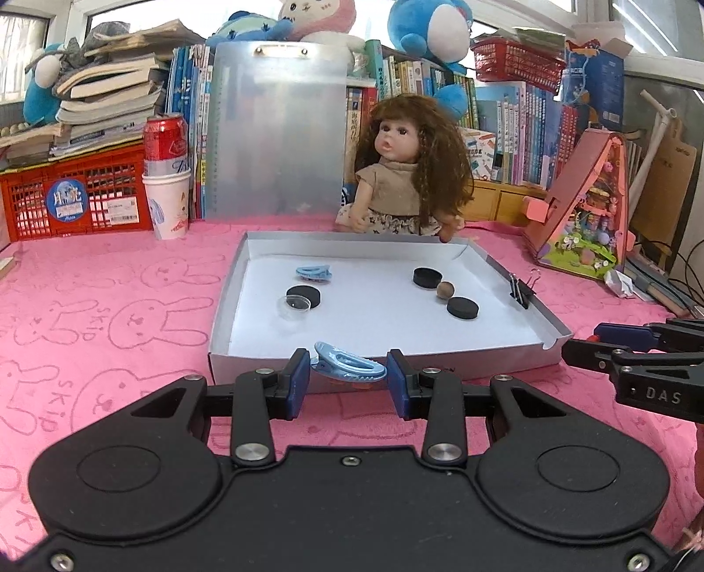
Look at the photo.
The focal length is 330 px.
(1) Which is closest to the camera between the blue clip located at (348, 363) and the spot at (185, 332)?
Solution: the blue clip located at (348, 363)
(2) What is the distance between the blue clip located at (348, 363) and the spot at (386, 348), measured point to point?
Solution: 117 mm
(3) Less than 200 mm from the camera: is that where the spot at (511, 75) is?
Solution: no
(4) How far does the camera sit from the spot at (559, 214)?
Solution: 436 mm
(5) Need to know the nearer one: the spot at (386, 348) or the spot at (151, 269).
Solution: the spot at (386, 348)
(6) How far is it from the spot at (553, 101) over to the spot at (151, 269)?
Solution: 838 mm
